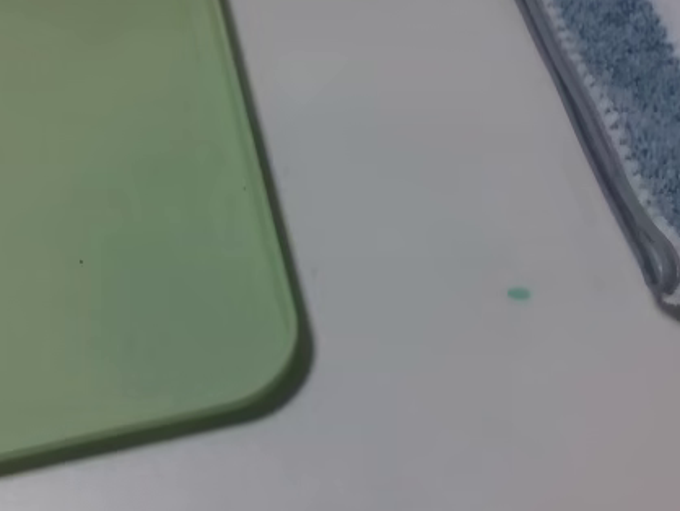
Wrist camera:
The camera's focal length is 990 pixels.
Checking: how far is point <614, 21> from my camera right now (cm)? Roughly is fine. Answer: Approximately 46 centimeters.
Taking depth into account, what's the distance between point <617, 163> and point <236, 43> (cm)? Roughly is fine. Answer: Approximately 19 centimeters.
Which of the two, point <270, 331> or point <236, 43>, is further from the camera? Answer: Point <236, 43>.
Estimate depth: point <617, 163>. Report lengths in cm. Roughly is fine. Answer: Approximately 42 centimeters.
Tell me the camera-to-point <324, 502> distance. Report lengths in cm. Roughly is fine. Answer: Approximately 36 centimeters.
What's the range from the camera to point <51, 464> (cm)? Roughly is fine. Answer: Approximately 37 centimeters.
